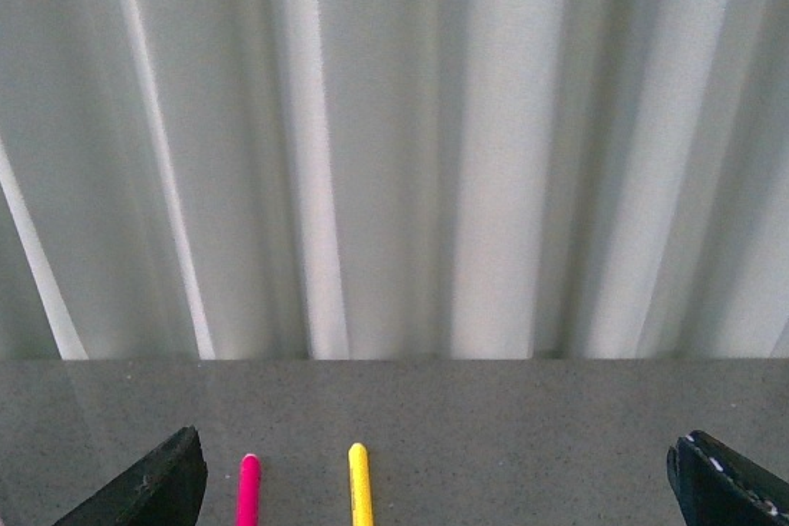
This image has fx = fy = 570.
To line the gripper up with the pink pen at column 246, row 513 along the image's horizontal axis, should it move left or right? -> left
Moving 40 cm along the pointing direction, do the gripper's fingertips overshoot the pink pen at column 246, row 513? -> yes
